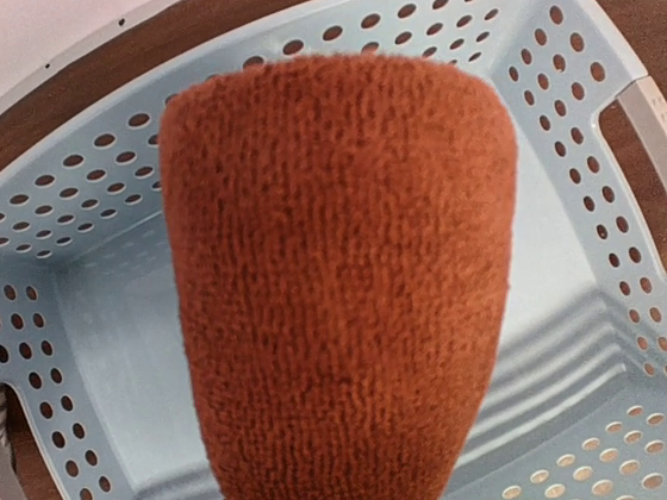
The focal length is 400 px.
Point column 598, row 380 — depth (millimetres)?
It's about 174 mm away.

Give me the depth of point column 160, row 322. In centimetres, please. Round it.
That's 18 cm.

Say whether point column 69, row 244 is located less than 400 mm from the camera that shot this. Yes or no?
yes

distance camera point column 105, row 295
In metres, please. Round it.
Looks like 0.19 m.

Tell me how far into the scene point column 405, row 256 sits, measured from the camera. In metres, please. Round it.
About 0.05 m from the camera.

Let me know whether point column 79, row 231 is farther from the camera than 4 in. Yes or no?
yes

